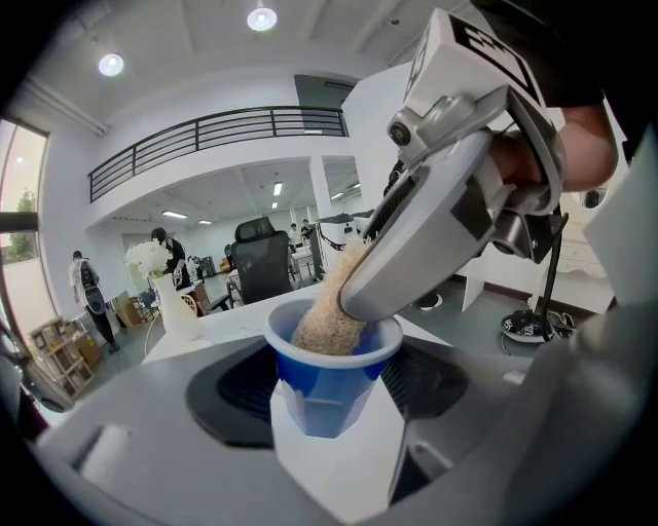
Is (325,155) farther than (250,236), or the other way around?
(325,155)

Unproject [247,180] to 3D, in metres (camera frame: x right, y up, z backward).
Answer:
(-1.984, 1.976, -3.366)

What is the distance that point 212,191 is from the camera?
322.1cm

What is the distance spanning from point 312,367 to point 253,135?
11.709 ft

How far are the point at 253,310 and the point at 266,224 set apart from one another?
0.88 metres

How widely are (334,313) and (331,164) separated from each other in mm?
3990

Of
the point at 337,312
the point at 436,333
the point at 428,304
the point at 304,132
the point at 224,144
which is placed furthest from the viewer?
the point at 304,132

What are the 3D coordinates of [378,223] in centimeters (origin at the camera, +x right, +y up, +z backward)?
(4.3, 3.0, -12.2)

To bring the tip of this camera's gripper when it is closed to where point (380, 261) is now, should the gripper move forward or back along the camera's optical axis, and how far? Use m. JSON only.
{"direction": "back", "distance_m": 0.035}

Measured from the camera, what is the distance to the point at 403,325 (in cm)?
29.7

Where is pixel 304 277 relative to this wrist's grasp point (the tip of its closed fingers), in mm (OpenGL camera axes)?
(-470, -331, -3066)

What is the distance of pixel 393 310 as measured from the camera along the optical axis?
3.24 inches

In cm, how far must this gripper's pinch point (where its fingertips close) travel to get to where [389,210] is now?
10.4

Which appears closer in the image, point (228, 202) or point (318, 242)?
point (318, 242)

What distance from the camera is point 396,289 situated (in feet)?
0.25

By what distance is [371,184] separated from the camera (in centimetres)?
266.6

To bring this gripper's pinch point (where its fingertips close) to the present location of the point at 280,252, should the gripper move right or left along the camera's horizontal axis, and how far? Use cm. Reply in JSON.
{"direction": "left", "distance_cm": 38.0}

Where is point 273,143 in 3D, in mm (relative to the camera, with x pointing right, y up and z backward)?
(-952, 2092, -2321)

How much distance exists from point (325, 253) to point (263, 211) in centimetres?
325.1

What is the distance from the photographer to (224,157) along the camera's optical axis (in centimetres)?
207.4

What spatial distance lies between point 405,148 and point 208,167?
3166 mm

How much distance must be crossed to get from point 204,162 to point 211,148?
0.943 feet

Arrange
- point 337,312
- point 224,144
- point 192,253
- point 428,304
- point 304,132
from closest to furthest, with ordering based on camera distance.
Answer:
point 337,312 → point 428,304 → point 224,144 → point 304,132 → point 192,253

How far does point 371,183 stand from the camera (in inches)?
104.66

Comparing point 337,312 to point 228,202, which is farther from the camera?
point 228,202

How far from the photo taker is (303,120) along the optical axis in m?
2.56

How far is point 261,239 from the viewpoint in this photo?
1205 mm
